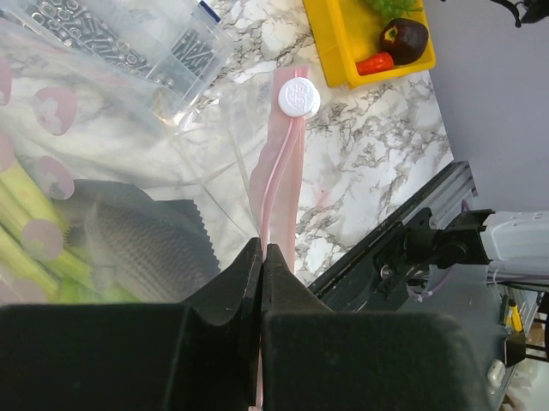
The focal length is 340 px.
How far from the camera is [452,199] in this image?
733 millimetres

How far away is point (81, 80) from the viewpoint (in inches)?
12.29

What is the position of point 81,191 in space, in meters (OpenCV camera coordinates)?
(-0.183, -0.017, 0.311)

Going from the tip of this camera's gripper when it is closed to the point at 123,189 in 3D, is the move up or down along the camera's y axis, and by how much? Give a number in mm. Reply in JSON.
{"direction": "up", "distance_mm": 38}

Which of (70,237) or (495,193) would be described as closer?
(70,237)

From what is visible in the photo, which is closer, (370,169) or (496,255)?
(496,255)

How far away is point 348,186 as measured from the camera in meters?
0.534

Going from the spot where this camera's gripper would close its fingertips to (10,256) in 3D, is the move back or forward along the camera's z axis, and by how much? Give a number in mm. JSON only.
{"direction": "forward", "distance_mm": 127}

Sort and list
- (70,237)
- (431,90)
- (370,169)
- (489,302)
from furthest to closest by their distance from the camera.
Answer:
(489,302)
(431,90)
(370,169)
(70,237)

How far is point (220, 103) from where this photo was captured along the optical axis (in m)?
0.402

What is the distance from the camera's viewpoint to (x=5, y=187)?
0.279 metres

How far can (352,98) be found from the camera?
55.0 centimetres

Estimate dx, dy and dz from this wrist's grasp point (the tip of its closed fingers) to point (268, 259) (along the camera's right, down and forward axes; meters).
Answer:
(0.003, -0.001, -0.030)

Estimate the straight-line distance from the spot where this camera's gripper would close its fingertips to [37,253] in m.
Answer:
0.243

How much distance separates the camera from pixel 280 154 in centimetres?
14.7

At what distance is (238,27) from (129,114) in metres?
0.188

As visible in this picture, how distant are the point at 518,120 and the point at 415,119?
210 millimetres

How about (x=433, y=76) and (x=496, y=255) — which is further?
(x=433, y=76)

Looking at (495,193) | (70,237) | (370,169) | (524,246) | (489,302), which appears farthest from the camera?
(489,302)

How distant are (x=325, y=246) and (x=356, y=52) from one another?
1.077ft

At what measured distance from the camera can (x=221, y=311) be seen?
0.243ft

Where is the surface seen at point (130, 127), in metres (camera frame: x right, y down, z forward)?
(-0.148, -0.084, 0.338)

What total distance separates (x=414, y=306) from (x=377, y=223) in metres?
0.184

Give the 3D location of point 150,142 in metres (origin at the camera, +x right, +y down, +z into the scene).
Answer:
(-0.132, -0.070, 0.350)

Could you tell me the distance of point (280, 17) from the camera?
46.7cm

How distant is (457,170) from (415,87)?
22.2 centimetres

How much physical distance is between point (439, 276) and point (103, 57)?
0.682 metres
